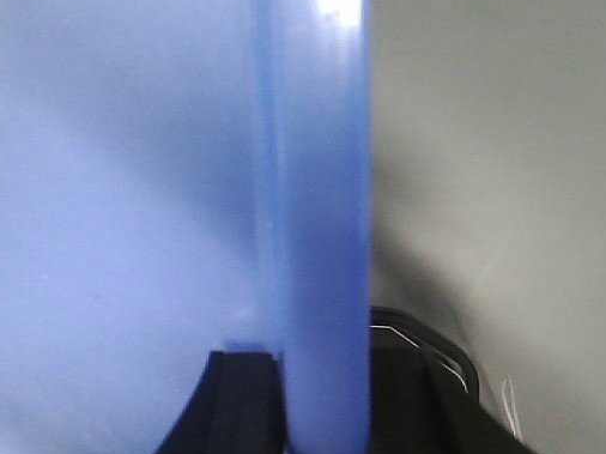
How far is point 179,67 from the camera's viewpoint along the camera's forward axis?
11.8cm

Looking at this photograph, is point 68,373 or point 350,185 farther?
point 68,373

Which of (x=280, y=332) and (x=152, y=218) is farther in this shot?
(x=152, y=218)

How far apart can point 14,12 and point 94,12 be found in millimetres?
16

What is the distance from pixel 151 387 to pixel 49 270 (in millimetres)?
36

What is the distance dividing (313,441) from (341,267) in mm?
29

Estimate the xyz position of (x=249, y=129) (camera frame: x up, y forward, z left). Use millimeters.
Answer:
(20, 119, 11)

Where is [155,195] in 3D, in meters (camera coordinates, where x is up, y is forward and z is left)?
(0.007, 0.131, 0.032)

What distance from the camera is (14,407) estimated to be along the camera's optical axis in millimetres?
146

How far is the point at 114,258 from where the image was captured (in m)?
0.136

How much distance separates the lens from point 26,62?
0.394 ft

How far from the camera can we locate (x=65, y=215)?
0.134 meters

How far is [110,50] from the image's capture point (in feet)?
0.389

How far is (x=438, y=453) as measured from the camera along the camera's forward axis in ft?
0.271

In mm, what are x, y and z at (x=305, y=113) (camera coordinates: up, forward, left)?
(15, 79, 0)

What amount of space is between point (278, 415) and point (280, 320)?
1.5 centimetres

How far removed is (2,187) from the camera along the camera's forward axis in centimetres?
13.2

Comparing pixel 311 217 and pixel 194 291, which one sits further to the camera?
pixel 194 291

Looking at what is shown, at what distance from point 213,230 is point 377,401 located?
0.054 metres

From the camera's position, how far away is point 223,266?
0.431ft

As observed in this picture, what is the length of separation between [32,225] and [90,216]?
13 mm
